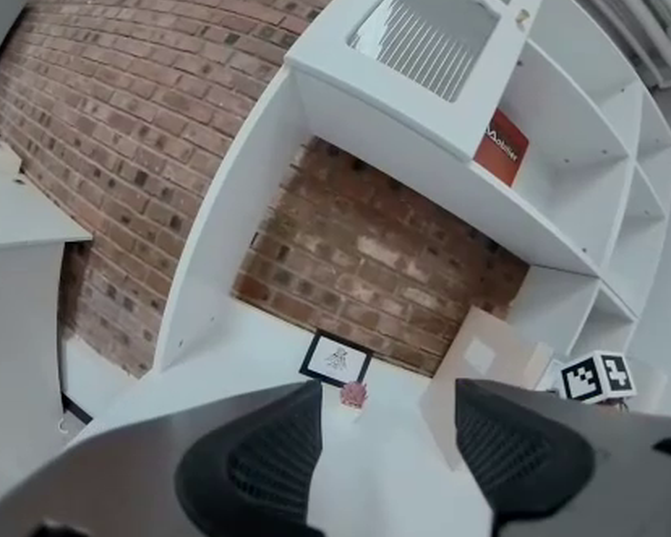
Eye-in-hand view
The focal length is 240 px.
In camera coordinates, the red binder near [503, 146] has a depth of 45.4 centimeters.
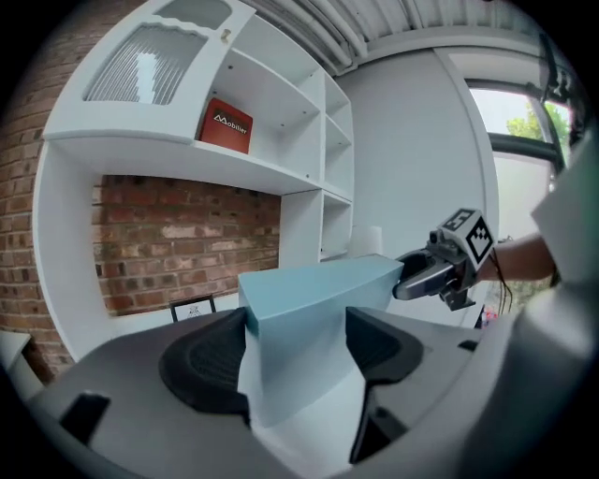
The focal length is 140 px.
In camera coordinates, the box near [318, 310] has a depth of 8.2 centimeters.
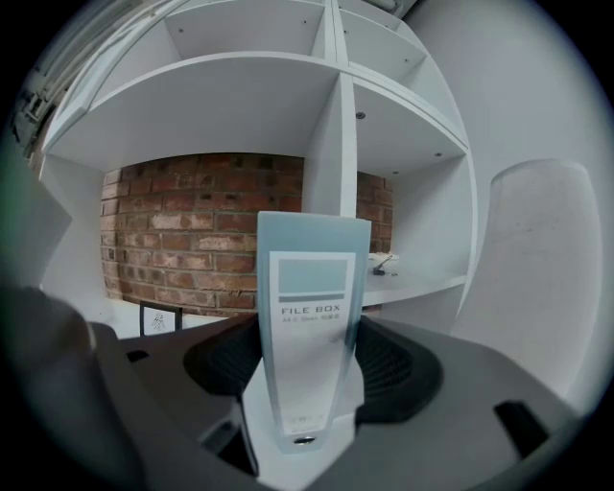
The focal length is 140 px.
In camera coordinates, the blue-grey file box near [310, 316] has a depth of 6.8 centimeters.
